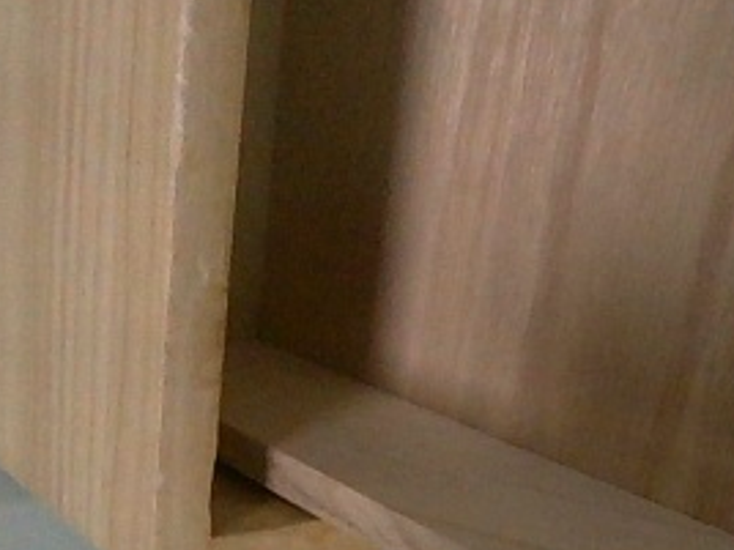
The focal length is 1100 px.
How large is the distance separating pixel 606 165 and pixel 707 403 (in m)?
0.055

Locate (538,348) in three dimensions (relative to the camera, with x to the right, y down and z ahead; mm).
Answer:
(38, 16, 240)

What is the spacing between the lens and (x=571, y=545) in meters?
0.186

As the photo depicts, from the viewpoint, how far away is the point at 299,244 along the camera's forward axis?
31.1 centimetres

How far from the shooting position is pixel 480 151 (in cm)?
25.5

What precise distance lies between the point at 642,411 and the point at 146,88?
11.1 cm

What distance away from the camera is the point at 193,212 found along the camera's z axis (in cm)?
19.4

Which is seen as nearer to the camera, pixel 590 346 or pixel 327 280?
pixel 590 346

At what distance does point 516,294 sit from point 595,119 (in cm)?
4.3

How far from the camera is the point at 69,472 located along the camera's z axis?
23.5cm

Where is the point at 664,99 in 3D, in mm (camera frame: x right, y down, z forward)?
(59, -35, 214)

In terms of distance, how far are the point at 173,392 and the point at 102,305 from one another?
3.0 cm

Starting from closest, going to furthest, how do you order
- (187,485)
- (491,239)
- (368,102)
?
(187,485)
(491,239)
(368,102)

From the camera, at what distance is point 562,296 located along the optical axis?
9.22 inches

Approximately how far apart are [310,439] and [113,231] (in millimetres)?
57

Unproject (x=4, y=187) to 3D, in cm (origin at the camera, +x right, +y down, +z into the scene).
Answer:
(-7.8, -1.8, 25.9)

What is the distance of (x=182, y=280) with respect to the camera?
0.196 metres

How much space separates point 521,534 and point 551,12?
0.377 ft

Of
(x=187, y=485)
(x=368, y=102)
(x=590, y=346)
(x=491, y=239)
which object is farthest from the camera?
(x=368, y=102)

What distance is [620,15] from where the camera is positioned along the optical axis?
22.3cm

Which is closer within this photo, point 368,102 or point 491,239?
point 491,239

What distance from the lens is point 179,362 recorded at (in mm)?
198

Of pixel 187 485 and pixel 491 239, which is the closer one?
pixel 187 485
